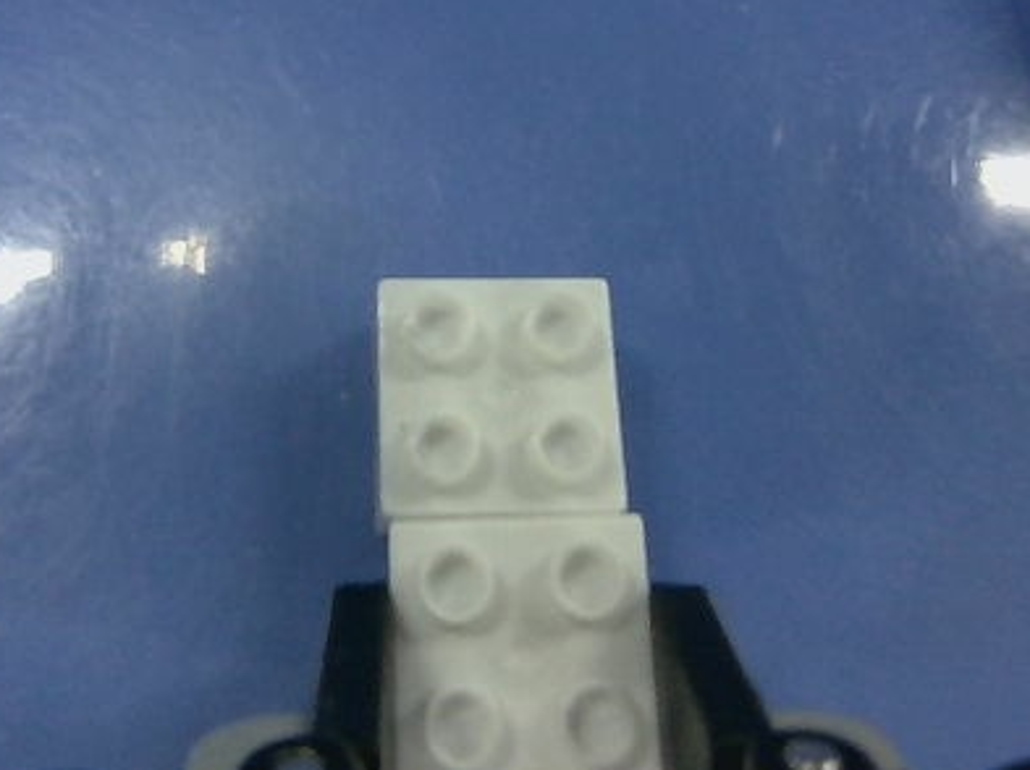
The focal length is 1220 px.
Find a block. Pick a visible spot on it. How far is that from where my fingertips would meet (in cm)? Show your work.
Where the fingertips would meet: pixel (519, 661), depth ≈ 16.0 cm
Block: pixel (496, 367), depth ≈ 16.1 cm
Forward = object depth - fingertip depth = 16.1 - 16.0 = 0.1 cm
Right of the fingertips ≈ -0.3 cm
Down from the fingertips ≈ -3.8 cm
Total distance = sqrt(forward^2 + right^2 + down^2) = sqrt(0.1^2 + (-0.3)^2 + (-3.8)^2) = 3.8 cm
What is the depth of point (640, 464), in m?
0.18
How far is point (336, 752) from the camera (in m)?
0.12
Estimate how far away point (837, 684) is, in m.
0.17
